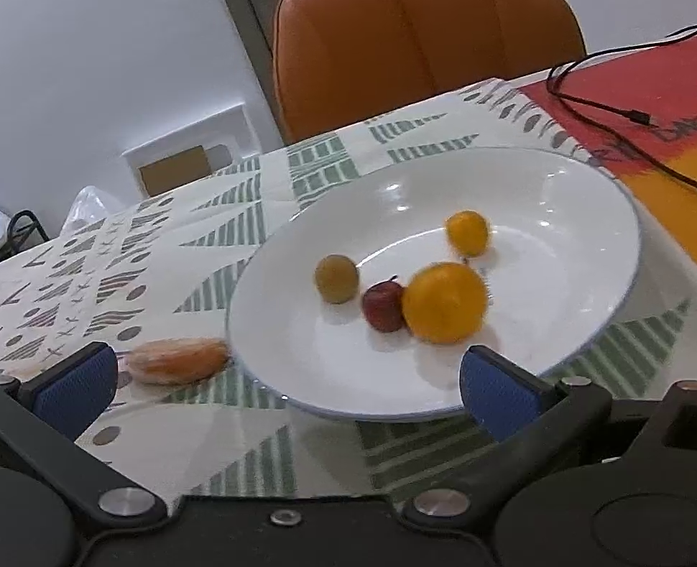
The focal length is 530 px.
shallower of the brownish-green round fruit near (x=337, y=277) and the large orange near (x=443, y=303) = large orange
deeper of the small yellow-orange fruit near (x=467, y=233) and point (x=66, y=98) = point (x=66, y=98)
depth of the small red fruit near (x=384, y=307) (centimetres) = 25.9
farther target (point (x=563, y=139), the white plate near (x=585, y=205)) = point (x=563, y=139)
depth of point (x=75, y=85) (centimetres) = 156.5
